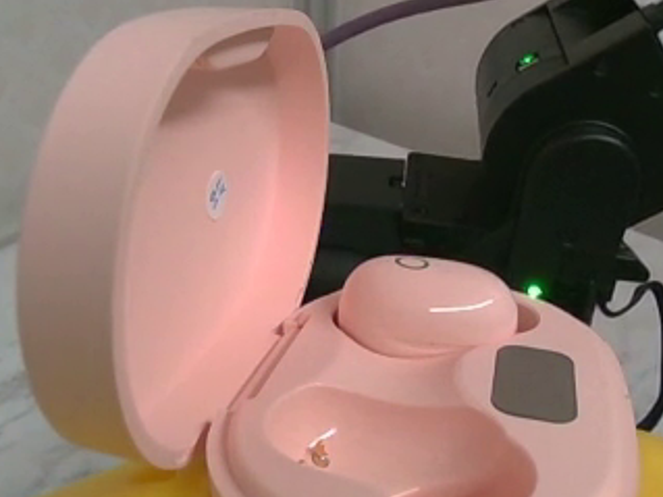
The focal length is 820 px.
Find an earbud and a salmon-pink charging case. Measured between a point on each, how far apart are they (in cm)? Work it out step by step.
Earbud: pixel (408, 308), depth ≈ 9.1 cm
Salmon-pink charging case: pixel (416, 439), depth ≈ 7.9 cm
Offset in the image plane ≈ 1.2 cm
Depth offset = 9.1 - 7.9 = 1.2 cm
Total distance = sqrt(offset in the image plane^2 + depth offset^2) = sqrt(1.2^2 + 1.2^2) = 1.7 cm
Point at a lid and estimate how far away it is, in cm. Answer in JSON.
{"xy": [173, 215], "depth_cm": 8.0}
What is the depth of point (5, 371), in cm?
54.2
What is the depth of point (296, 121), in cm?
10.2
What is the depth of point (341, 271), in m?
0.280
